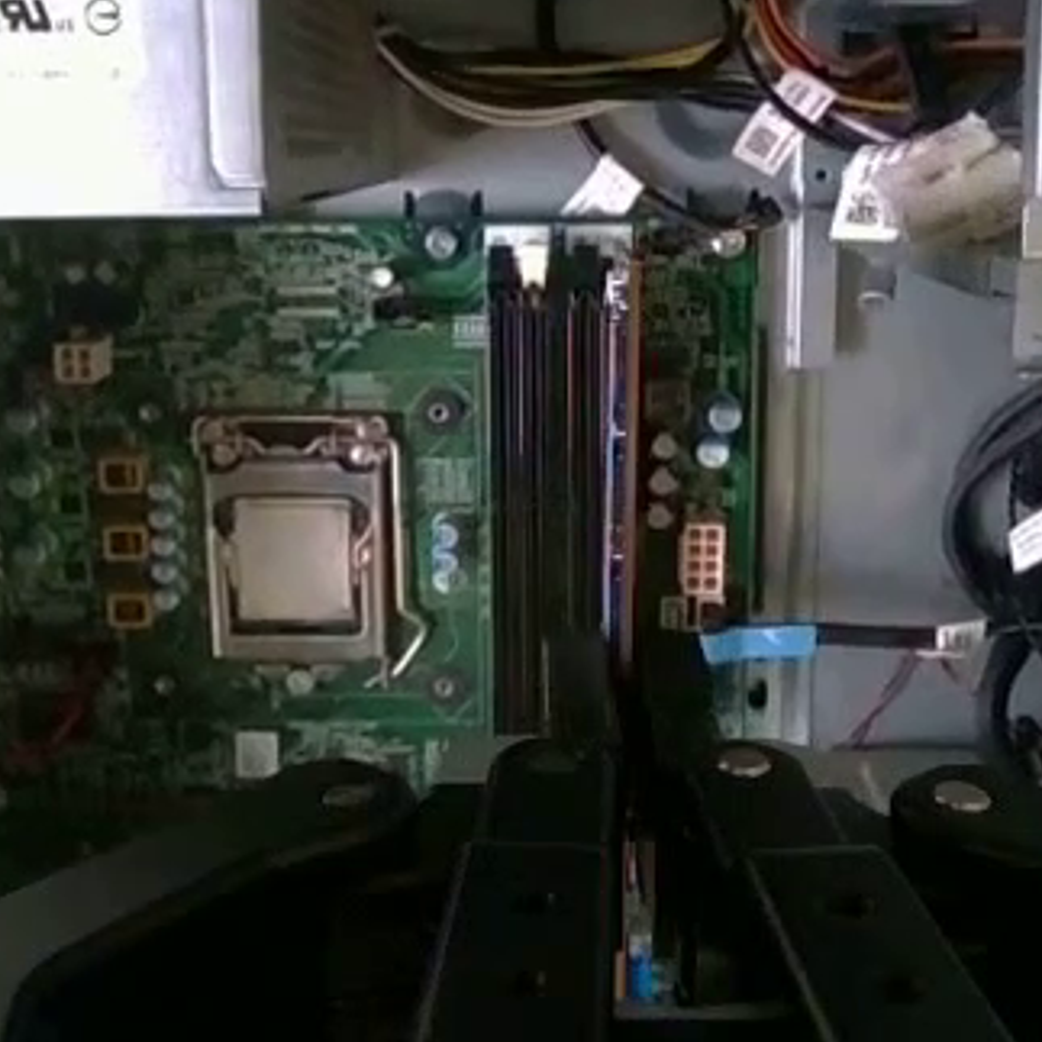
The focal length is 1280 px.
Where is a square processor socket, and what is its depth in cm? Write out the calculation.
Position in the image: (304, 488)
Edges: (293, 417), (313, 658)
Size in pixels = sqrt((313 - 293)^2 + (658 - 417)^2) = 242 px
Real size ≈ 6.4 cm
Depth = focal length * real size / size in pixels = 1280 * 6.4 / 242 = 33.9 cm
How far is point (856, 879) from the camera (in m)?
0.095
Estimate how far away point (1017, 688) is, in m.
0.337
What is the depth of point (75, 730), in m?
0.344
